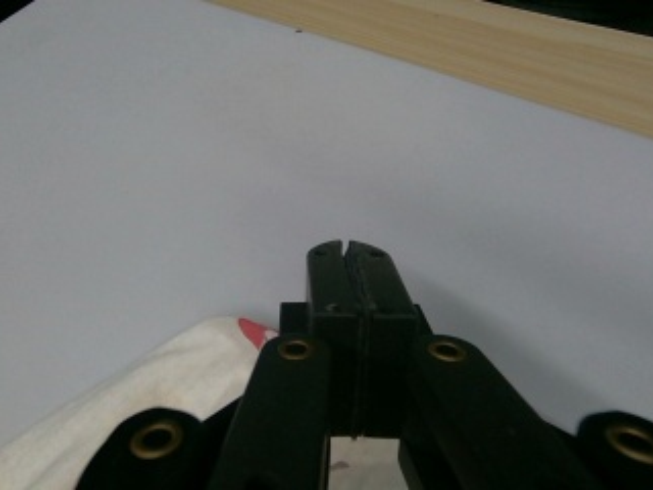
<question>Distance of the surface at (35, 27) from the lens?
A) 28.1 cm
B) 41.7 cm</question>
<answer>A)</answer>
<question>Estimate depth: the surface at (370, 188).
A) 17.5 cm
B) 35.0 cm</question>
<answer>A)</answer>
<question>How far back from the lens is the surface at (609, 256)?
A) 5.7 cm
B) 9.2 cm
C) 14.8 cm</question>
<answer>C)</answer>
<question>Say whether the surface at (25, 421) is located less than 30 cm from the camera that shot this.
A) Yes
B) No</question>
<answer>A)</answer>
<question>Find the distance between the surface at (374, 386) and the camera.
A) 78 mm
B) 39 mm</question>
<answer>A)</answer>
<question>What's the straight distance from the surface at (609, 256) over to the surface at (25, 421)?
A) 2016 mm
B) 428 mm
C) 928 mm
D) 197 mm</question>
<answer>D)</answer>
